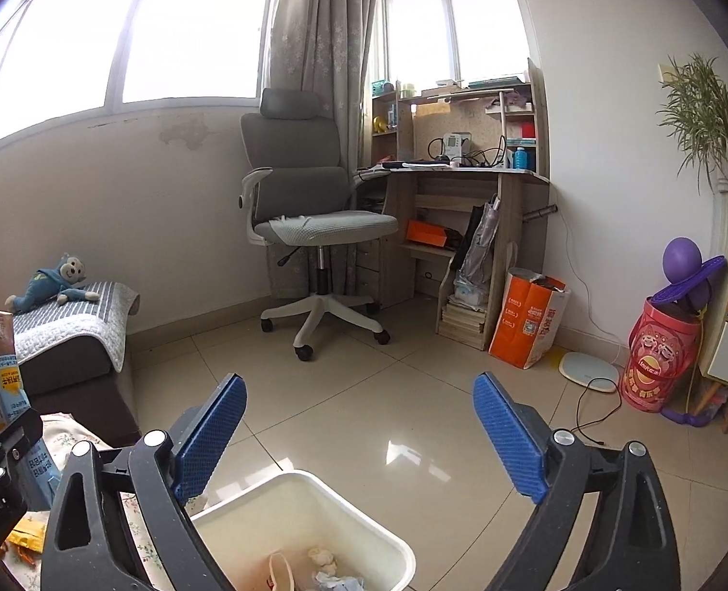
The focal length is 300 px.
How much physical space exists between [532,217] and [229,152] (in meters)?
1.370

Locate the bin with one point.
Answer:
(375, 521)

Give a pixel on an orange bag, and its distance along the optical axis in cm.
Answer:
(530, 318), 93.4 cm

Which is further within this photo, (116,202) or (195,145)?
(195,145)

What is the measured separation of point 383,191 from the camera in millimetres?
1456

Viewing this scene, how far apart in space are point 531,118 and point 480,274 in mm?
744

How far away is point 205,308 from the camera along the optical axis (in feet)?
4.146

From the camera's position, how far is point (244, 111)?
1.128 m

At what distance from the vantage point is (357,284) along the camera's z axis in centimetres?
158.6

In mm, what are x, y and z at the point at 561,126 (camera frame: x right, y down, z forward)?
(805, -689, 867)

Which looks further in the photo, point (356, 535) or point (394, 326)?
point (394, 326)

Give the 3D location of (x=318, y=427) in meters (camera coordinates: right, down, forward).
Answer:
(-0.124, 0.364, 0.755)

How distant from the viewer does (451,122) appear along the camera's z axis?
135.2 centimetres

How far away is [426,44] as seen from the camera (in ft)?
4.332

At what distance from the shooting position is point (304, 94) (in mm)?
1205

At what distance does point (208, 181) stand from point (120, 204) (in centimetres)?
41.7

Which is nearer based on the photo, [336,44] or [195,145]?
[195,145]

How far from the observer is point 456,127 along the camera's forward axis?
1342mm

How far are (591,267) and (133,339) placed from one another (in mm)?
1973

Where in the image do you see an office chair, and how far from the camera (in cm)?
(308,222), 91.5 cm
